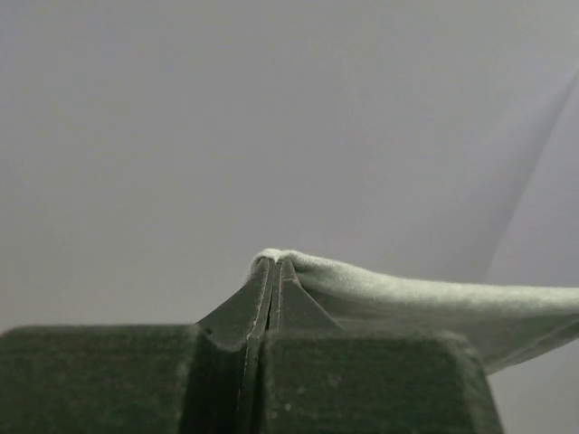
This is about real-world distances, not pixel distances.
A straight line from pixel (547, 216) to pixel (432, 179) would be 28.4 cm long.
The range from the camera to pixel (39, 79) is 41.7 cm.
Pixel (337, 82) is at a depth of 54.7 cm.
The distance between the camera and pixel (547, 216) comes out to 75.4 cm.
